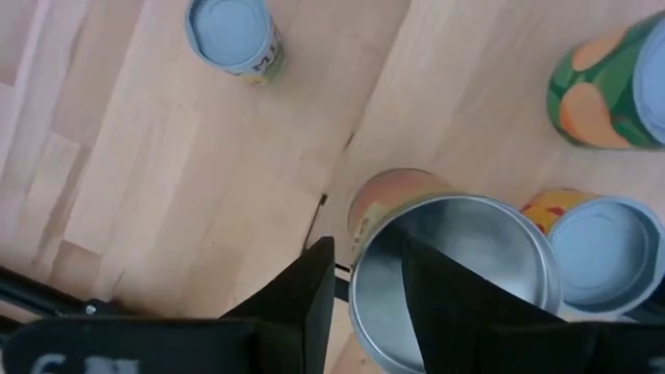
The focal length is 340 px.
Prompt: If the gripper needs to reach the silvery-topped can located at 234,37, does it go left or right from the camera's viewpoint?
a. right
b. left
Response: b. left

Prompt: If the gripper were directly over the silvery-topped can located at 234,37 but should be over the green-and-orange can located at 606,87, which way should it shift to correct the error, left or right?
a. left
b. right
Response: b. right

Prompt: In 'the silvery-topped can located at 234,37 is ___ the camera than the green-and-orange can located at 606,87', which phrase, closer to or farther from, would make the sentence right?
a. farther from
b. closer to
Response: a. farther from

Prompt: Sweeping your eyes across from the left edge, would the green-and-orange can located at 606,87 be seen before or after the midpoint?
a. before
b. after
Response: b. after

